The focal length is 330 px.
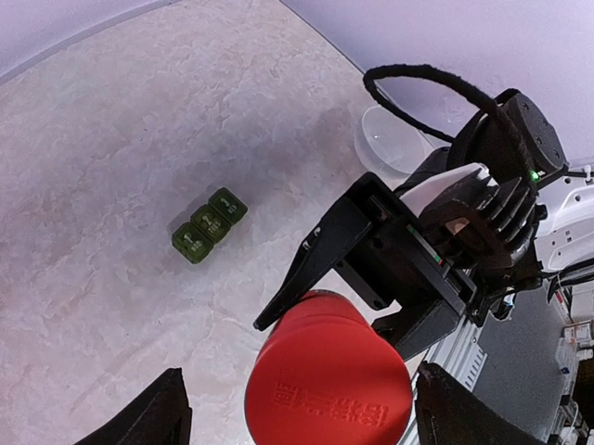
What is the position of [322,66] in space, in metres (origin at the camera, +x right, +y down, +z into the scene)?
(0.044, -0.283, 0.547)

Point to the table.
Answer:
[111,139]

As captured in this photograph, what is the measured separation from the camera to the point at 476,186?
10.6 centimetres

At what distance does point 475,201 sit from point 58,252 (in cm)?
36.9

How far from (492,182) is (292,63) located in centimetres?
49.5

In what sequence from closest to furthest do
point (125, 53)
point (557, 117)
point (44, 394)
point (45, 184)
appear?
point (44, 394) → point (45, 184) → point (125, 53) → point (557, 117)

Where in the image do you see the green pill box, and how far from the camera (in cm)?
(209, 225), 34.4 cm

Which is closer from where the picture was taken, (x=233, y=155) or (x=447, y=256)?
(x=447, y=256)

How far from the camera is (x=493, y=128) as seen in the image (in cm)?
17.7

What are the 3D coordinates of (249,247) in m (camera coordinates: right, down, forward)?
(-0.057, 0.028, 0.380)

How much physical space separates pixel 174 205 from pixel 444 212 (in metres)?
0.31

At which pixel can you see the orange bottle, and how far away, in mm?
[327, 375], 85 mm

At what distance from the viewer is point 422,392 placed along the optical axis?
88 mm

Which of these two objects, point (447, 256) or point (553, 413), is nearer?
point (447, 256)

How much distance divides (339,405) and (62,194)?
0.37 meters

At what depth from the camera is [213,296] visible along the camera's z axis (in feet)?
1.13

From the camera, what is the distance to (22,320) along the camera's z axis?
0.24 metres

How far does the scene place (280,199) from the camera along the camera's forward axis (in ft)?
1.37

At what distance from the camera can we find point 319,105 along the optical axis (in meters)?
0.51

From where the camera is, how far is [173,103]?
0.40 metres
